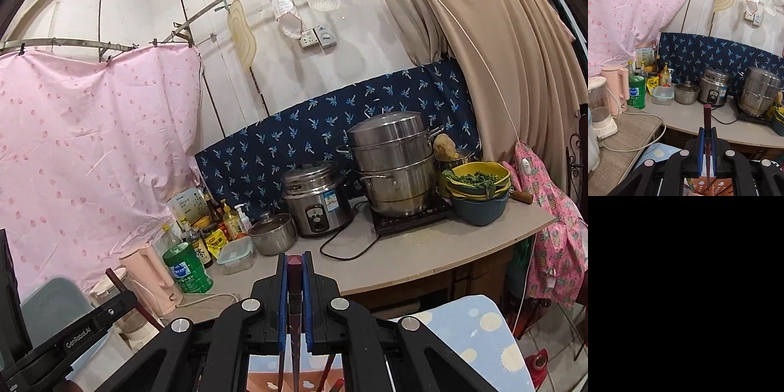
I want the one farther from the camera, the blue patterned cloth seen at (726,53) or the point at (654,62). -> The point at (654,62)
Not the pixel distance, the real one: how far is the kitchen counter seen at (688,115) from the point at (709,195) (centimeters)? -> 51.5 cm
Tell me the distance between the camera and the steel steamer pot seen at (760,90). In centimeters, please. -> 62.7 cm
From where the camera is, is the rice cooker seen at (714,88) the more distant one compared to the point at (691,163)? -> Yes
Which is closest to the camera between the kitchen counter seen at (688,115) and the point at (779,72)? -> The kitchen counter seen at (688,115)
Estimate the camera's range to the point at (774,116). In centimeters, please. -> 65.2 cm
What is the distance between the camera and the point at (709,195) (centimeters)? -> 23.7 cm
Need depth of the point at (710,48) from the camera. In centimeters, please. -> 95.5 cm
